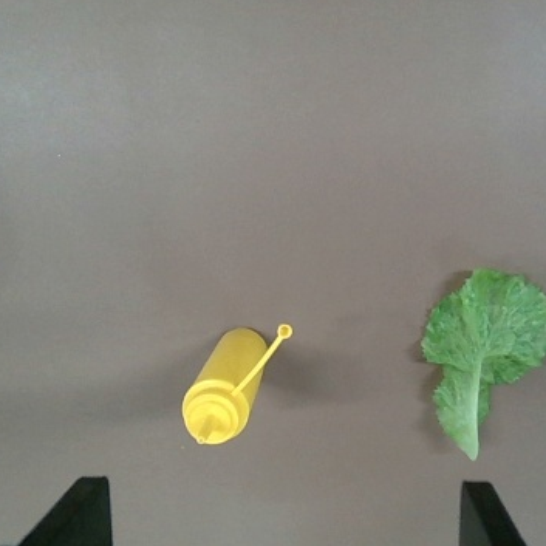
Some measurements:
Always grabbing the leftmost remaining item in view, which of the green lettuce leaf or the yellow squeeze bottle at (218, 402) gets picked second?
the green lettuce leaf

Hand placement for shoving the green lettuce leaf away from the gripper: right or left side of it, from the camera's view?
left

